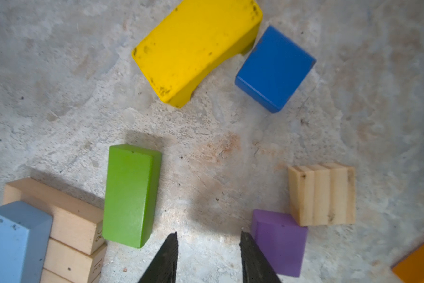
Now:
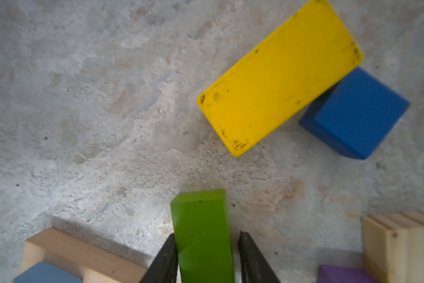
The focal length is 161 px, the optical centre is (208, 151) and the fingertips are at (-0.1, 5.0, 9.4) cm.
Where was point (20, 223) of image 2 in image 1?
[4, 174]
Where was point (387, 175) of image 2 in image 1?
[310, 130]
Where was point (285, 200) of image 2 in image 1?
[224, 152]
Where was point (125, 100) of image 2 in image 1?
[88, 63]
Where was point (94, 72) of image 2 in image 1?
[61, 38]
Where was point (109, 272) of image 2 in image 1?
[75, 211]
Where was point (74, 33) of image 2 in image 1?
[42, 2]
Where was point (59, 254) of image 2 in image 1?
[33, 195]
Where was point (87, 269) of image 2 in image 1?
[57, 208]
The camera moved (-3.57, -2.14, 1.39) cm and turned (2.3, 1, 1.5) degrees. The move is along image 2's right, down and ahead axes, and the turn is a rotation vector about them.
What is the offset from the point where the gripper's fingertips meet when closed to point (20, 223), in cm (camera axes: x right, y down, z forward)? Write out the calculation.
Same point in image 1: (4, 174)
Lens distortion: small
Without the rotation = (4, 174) rotated by (-2.3, -1, -1.5) degrees = (-4, 187)
Shift in y = 187 − 223 = -36 px
Pixels from centre = 187 − 151 = 36 px
Depth = (focal length × move down − pixels from centre × move ahead) / shift = (161 × (-2.14) − 36 × 1.39) / (-36) = (-344.54 − 50.04) / (-36) = -394.58 / (-36) = 11.0 cm
Right of the camera ≈ -13.0 cm
Down from the camera ≈ 4.6 cm
Offset = (right, down, depth) − fingertips = (-13.0, 4.6, 11.0) − (-0.1, 5.0, 9.4) = (-12.9, -0.4, 1.6) cm
Between the fingers? no
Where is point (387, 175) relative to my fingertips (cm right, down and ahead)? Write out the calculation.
Same point in image 1: (310, 130)
Lens distortion: small
Without the rotation = (310, 130) rotated by (-2.3, -1, -1.5) degrees = (305, 134)
Shift in x = 305 − 387 = -82 px
Pixels from centre = 305 − 208 = 97 px
Depth = (focal length × move right − pixels from centre × move ahead) / shift = (161 × (-3.57) − 97 × 1.39) / (-82) = (-574.77 − 134.83) / (-82) = -709.6 / (-82) = 8.7 cm
Right of the camera = (x − centre x) × depth / focal length = (387 − 208) × 8.7 / 161 = 9.7 cm
Down from the camera = (y − centre y) × depth / focal length = (175 − 151) × 8.7 / 161 = 1.3 cm
Offset = (right, down, depth) − fingertips = (9.7, 1.3, 8.7) − (-0.1, 5.0, 9.4) = (9.8, -3.7, -0.7) cm
Between the fingers? no
